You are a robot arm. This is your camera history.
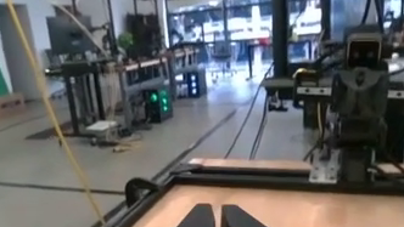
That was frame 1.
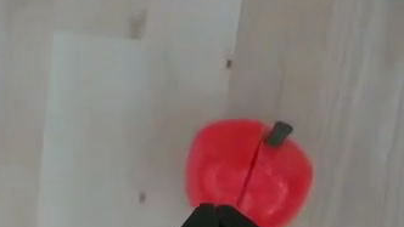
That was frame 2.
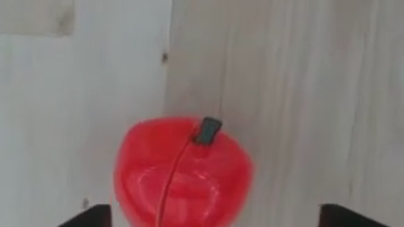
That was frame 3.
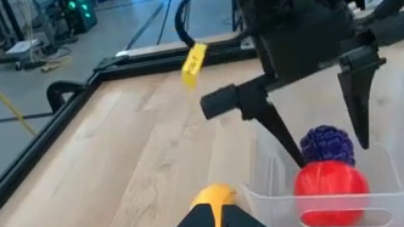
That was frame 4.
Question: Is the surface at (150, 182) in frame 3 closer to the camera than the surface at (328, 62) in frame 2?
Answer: yes

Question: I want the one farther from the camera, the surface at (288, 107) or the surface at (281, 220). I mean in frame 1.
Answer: surface at (288, 107)

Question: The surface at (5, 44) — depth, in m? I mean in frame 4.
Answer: 4.80

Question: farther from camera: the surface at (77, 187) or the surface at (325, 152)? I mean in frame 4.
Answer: surface at (77, 187)

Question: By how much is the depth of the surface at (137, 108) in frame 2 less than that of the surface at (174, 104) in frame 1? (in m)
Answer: 6.12

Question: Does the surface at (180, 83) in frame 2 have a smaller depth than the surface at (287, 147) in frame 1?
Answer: yes

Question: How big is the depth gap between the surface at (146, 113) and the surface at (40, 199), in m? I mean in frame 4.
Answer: 0.15

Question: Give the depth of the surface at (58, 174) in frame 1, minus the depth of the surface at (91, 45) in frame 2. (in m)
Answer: 3.47

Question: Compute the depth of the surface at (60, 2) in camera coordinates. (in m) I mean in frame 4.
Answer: 4.99

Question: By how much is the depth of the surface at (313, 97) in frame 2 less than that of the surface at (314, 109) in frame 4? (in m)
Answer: 0.26

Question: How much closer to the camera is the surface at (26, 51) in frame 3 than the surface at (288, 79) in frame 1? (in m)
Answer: 1.10

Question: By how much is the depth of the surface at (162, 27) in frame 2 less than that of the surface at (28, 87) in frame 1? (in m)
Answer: 6.34

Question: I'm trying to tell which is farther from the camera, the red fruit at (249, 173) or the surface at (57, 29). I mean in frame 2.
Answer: surface at (57, 29)

